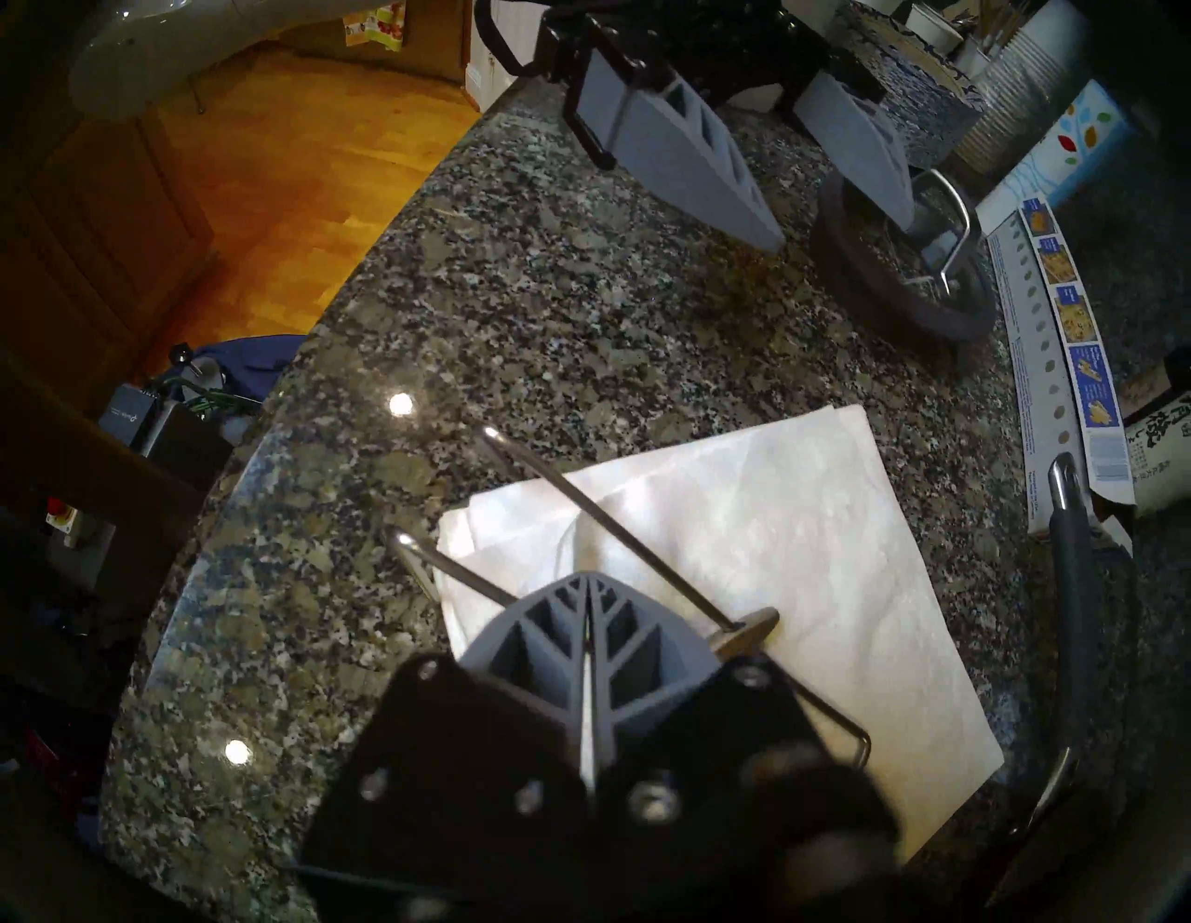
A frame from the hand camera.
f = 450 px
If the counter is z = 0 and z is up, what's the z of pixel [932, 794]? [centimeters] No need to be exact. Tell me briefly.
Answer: Its height is 5 cm.
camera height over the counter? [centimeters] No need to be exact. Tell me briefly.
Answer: It's 19 cm up.
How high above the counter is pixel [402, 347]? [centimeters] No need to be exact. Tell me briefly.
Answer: Its height is 0 cm.
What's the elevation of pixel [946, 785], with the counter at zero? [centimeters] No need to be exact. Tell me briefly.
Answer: It's 5 cm up.
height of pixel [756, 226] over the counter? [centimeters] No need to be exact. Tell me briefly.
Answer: It's 10 cm up.
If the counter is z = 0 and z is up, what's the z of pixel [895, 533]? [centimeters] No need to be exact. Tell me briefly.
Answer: Its height is 5 cm.
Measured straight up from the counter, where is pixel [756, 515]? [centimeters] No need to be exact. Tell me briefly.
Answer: It's 5 cm up.
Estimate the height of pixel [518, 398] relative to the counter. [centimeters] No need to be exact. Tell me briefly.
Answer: Its height is 0 cm.
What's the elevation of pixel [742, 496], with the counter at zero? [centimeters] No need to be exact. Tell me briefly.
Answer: It's 5 cm up.
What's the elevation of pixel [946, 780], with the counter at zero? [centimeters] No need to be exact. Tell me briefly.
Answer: It's 5 cm up.
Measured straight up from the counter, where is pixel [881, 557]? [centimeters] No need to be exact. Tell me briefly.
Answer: Its height is 5 cm.
